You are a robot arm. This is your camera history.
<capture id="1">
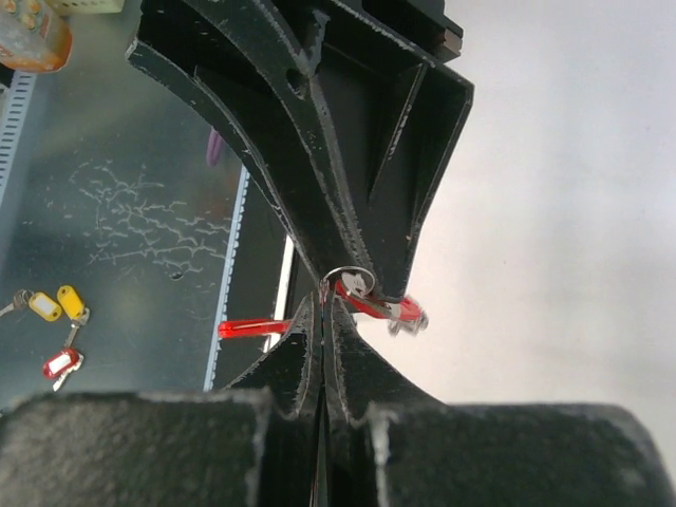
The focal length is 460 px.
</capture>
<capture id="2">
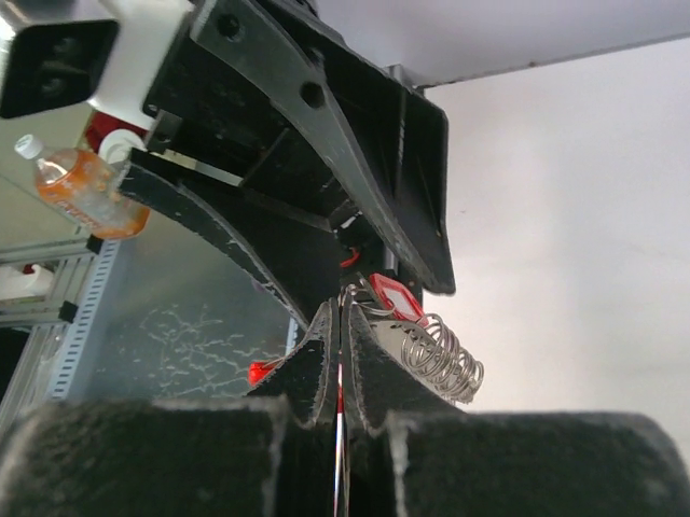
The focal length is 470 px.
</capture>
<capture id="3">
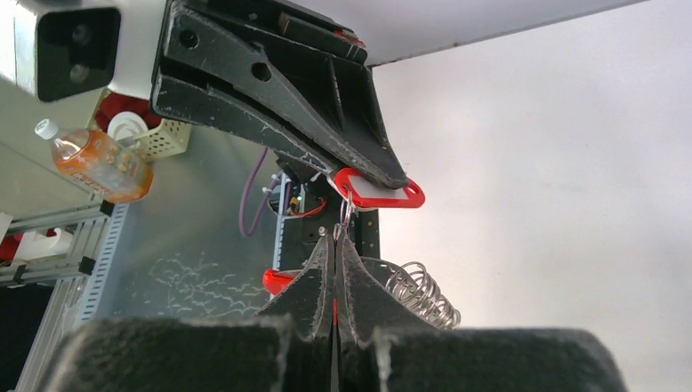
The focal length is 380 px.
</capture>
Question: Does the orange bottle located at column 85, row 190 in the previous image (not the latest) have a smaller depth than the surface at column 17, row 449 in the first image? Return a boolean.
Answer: false

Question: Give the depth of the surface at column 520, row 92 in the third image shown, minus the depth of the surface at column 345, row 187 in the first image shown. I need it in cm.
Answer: 45.9cm

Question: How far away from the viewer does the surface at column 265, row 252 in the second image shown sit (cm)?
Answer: 19.5cm

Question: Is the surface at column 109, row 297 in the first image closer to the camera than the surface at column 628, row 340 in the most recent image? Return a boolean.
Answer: false

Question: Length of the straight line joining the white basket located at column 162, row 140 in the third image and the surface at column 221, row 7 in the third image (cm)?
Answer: 62.5cm

